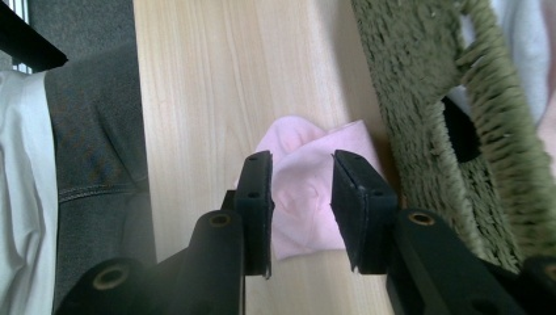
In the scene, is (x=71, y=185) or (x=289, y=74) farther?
(x=71, y=185)

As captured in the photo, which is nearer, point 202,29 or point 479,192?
point 479,192

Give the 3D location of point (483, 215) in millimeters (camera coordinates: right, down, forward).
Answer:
(129, 37, 178)

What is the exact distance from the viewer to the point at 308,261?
197mm

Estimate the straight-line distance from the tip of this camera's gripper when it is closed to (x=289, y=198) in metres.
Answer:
0.095

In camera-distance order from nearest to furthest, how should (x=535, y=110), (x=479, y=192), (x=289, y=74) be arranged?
1. (x=535, y=110)
2. (x=479, y=192)
3. (x=289, y=74)

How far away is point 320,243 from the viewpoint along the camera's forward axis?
0.197 metres

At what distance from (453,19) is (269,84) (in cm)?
14.0

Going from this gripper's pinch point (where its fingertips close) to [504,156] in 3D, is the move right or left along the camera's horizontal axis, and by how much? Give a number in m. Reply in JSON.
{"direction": "right", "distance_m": 0.058}

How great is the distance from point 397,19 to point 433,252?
0.400ft

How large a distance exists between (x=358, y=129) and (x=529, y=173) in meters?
0.118

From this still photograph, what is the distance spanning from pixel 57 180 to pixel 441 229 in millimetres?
367

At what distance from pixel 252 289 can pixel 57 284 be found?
0.764 feet

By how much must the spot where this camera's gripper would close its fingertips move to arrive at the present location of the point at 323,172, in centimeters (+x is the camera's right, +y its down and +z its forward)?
(2.3, 0.4, 9.0)

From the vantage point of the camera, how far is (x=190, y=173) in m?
0.220

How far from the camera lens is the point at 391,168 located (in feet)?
0.641

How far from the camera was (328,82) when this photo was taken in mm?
211

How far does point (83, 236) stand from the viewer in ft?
0.993

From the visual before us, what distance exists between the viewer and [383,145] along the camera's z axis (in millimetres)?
199

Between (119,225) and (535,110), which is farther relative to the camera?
(119,225)

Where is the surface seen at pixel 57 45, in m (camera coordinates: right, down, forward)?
(-0.832, -0.422, 1.067)

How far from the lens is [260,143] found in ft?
0.700

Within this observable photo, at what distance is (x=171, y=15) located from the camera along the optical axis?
9.54 inches

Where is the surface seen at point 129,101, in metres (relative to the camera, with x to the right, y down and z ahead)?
(-0.170, -0.064, 0.326)

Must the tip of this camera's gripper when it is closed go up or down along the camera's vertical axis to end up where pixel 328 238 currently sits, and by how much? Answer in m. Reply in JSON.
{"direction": "down", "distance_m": 0.049}

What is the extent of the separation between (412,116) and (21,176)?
365mm

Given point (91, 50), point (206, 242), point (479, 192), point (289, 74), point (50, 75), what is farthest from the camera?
point (91, 50)
